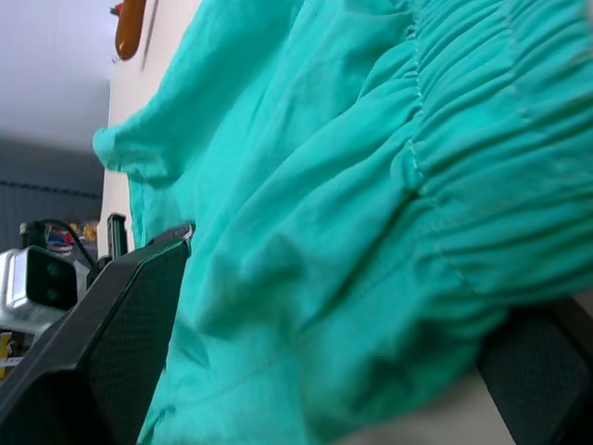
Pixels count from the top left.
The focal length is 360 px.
Find how much deeper pixel (135, 194) is than pixel (279, 113) in this image. Report lengths in metres. Tell me briefly.

Approximately 0.182 metres.

How far back from the lens is pixel (360, 316)? Report lengths in metres. Tell me briefly.

It's 0.081 metres away.

Please report the distance between the lens and the gathered waistband @ (463, 185). Report lengths in metres. Tell me briefly.

I'd estimate 0.062 metres.

